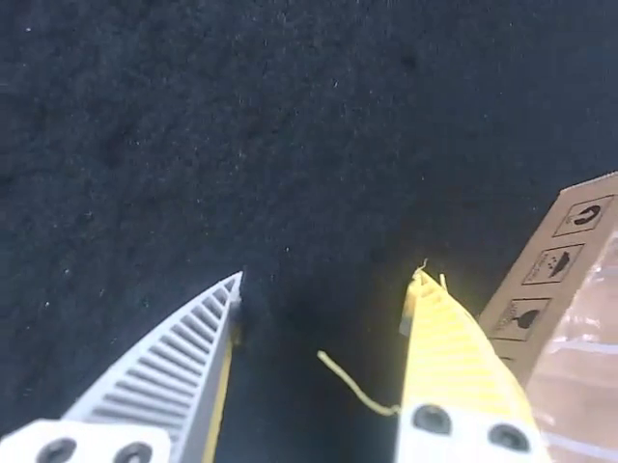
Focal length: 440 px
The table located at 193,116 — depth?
19.0 cm
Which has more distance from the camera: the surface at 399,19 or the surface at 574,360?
the surface at 399,19
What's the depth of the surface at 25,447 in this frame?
6.8 cm
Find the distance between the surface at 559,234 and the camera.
20.1 cm
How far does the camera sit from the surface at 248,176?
19.1 cm
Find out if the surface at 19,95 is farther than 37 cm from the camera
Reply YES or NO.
NO
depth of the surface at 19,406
15.5 cm
